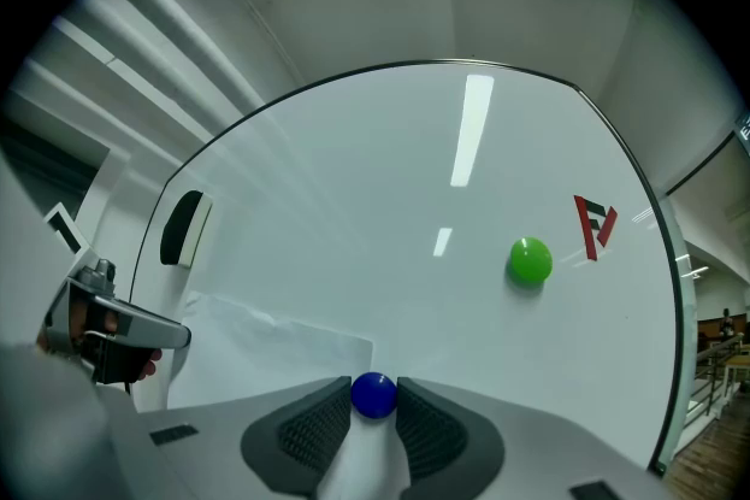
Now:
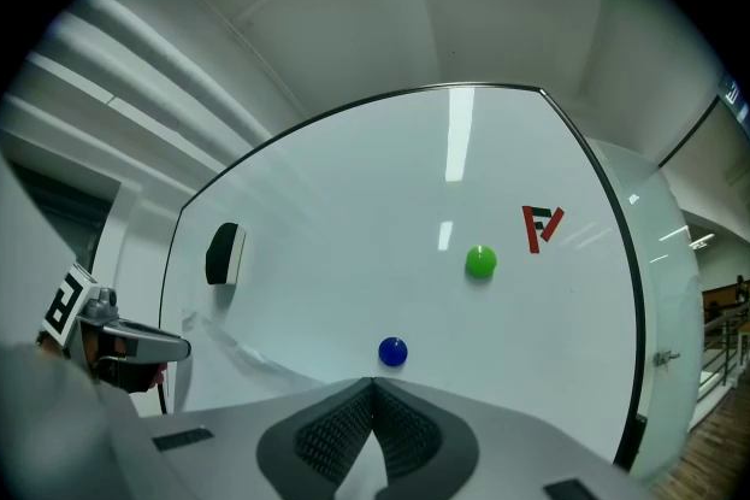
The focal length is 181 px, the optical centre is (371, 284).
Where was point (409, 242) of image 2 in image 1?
[418, 224]
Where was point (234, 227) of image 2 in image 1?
[198, 196]
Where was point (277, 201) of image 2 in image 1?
[252, 168]
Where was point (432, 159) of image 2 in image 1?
[455, 125]
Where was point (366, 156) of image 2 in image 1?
[369, 117]
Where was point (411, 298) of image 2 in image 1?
[413, 310]
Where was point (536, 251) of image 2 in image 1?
[592, 254]
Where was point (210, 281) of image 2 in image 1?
[163, 260]
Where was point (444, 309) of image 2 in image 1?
[466, 333]
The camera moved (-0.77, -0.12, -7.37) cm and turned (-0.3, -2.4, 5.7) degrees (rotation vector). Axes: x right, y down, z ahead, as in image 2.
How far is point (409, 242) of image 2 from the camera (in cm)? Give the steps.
In image 1: (418, 224)
Lens distortion: small
Without the rotation = (418, 224) rotated by (0.3, 2.4, -5.7) degrees = (420, 217)
Parallax in y = 217 - 242 = -25 px
Pixels from centre = 217 - 284 = -67 px
Depth = (focal length * move down - pixels from centre * move ahead) / parallax = (181 * (-0.12) - (-67) * (-7.37)) / (-25) = (-21.72 - 493.79) / (-25) = -515.51 / (-25) = 20.6 cm
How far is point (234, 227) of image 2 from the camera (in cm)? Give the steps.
In image 1: (198, 196)
Lens distortion: too large to triangulate
Depth by eye ~ 27.0 cm
